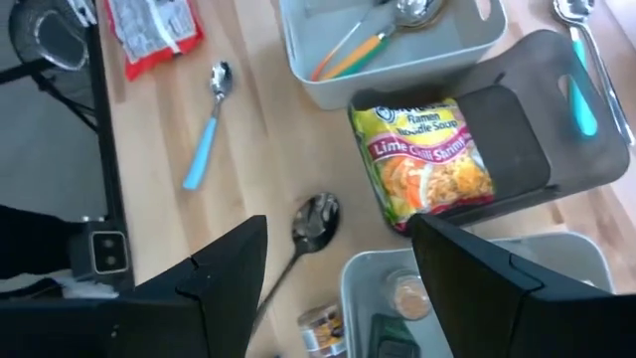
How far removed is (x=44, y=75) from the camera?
3.435 feet

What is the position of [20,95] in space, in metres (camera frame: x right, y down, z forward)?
(-1.305, -0.352, 1.414)

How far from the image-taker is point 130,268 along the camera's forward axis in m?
0.353

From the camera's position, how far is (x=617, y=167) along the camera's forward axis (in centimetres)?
25.1

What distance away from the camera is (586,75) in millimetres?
261

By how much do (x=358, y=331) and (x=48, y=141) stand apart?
1.582m

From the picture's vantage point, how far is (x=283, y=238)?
0.344m

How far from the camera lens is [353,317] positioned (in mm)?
282

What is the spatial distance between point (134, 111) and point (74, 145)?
119.5 centimetres

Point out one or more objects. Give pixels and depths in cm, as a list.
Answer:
- yellow ramen packet [427, 159]: 27.2 cm

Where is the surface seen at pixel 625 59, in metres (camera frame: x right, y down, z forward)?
(0.327, -0.122, 0.337)

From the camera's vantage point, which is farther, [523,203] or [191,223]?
[191,223]

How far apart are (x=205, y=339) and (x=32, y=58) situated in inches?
50.21

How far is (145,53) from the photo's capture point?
383mm

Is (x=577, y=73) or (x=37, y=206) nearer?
(x=577, y=73)

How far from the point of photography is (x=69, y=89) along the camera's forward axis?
42.43 inches

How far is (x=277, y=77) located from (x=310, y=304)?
25.7 centimetres

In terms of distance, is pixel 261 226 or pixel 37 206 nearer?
pixel 261 226
